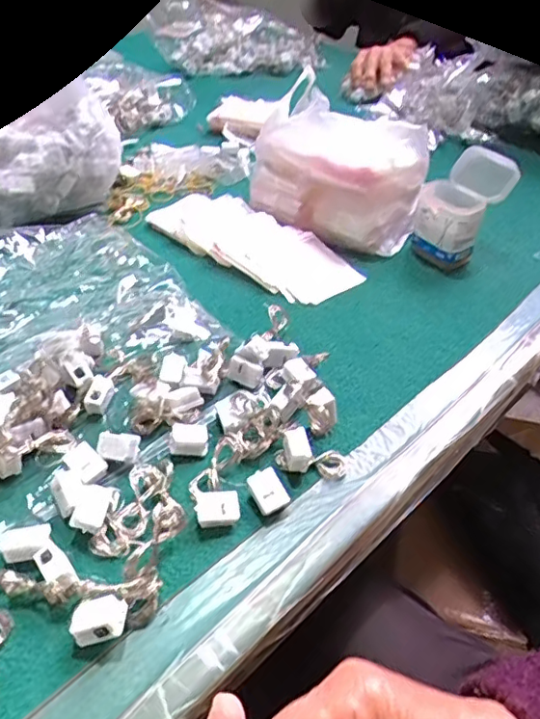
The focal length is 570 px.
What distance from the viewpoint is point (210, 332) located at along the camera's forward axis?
49.5 cm

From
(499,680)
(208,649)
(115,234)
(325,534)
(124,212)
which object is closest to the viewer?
(499,680)

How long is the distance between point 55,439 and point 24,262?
21.0 centimetres

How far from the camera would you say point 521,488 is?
809 millimetres

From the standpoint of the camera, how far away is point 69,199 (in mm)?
644

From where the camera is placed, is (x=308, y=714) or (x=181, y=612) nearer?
(x=308, y=714)

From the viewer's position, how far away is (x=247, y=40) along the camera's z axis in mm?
1099

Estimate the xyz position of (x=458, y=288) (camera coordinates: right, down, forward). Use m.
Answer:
(0.193, -0.073, 0.579)

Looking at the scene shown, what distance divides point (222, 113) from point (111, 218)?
0.31 meters

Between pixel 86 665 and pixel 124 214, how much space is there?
50.6cm

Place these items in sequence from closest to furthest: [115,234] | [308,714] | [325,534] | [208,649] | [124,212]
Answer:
[308,714], [208,649], [325,534], [115,234], [124,212]

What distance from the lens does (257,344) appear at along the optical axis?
456 mm

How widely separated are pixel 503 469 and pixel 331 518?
541 millimetres

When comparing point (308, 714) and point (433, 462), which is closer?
point (308, 714)

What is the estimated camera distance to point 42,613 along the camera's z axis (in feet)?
1.08

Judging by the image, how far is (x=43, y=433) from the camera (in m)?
0.41

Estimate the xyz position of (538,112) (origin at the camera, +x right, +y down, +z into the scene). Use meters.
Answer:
(0.375, -0.345, 0.788)

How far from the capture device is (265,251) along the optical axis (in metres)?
0.59

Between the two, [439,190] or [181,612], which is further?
[439,190]

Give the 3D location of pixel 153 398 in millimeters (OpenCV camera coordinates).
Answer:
(-89, 30, 435)

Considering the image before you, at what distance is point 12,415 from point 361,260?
378 millimetres

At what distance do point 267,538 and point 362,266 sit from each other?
333 millimetres

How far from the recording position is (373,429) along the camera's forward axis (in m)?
0.44
